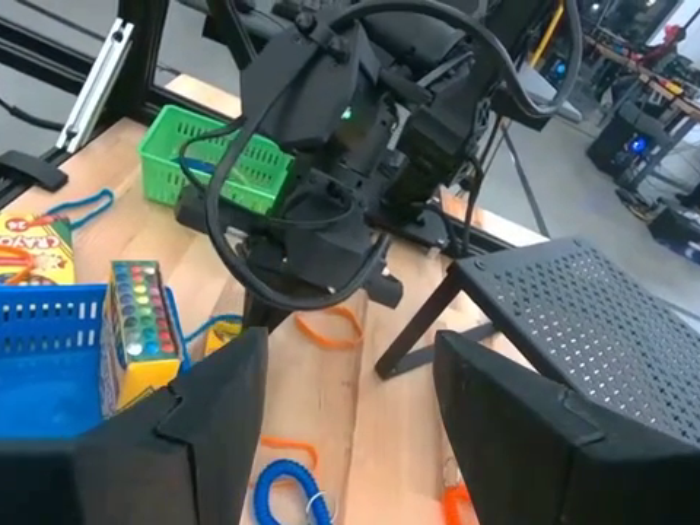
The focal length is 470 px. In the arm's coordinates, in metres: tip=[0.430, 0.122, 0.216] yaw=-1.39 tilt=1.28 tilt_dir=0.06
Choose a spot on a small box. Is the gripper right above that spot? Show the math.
Small box: pixel (137, 328)
Going straight down, the gripper lands: below the image
Offset right in the image ~ -0.061 m
Offset up in the image ~ 0.096 m
Image right, in the arm's axes = (cos(yaw), sin(yaw)) = (cos(-1.39), sin(-1.39)) = (0.180, -0.984)
Image up, in the arm's axes = (-sin(yaw), cos(yaw)) = (0.984, 0.180)
Move = offset right * image right + offset up * image up = -0.061 * (0.180, -0.984) + 0.096 * (0.984, 0.180) = (0.083, 0.077) m
Goal = tip + move = (0.430, 0.122) + (0.083, 0.077) = (0.513, 0.199) m
Length of the move = sqrt(0.083**2 + 0.077**2) = 0.113 m
Lined up (within 0.02 m)? 0.113 >= 0.02, so no
